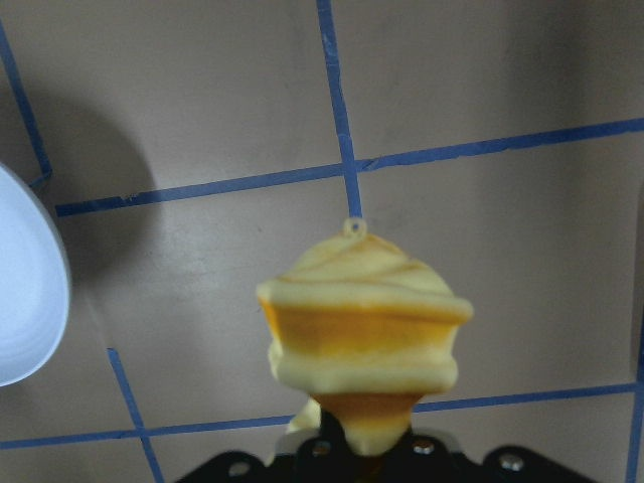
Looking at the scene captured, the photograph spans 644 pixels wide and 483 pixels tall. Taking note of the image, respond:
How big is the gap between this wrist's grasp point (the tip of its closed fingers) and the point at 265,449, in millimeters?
360

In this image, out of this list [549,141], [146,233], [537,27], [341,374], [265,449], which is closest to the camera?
[341,374]

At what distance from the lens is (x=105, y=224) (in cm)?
39.7

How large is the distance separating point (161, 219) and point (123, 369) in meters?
0.16

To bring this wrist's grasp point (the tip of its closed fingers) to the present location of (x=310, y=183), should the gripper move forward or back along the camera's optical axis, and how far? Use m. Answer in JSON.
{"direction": "forward", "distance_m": 0.216}

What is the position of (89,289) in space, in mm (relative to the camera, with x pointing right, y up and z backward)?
(-212, -43, -421)

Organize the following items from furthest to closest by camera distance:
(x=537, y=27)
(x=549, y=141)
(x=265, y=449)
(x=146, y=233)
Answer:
(x=265, y=449) > (x=146, y=233) > (x=549, y=141) > (x=537, y=27)

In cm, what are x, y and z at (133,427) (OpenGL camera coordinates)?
(-19.5, -18.9, -47.7)

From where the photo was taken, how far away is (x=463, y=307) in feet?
0.44

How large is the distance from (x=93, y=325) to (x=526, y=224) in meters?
0.39

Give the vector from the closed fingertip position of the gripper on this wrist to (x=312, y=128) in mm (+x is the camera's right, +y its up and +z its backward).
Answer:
(-21, 145, -200)

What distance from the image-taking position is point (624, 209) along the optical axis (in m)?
0.37

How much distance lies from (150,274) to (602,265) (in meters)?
0.38

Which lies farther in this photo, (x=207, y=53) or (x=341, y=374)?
(x=207, y=53)

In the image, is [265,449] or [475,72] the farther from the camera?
[265,449]

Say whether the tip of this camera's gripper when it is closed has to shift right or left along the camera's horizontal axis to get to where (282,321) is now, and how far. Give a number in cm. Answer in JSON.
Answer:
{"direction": "left", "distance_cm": 2.3}

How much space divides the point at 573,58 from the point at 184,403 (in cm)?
44.7

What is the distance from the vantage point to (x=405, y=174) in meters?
0.37

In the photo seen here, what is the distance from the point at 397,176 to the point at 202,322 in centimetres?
21.8

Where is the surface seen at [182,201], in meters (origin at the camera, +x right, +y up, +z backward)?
(-0.117, 0.033, -0.387)

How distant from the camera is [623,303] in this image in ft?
1.31

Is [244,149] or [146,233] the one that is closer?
[244,149]

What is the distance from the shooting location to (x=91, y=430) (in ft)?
1.58

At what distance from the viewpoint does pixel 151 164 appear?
377mm

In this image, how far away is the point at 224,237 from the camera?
396 millimetres

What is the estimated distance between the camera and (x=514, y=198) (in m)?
0.37

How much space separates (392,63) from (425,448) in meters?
0.29
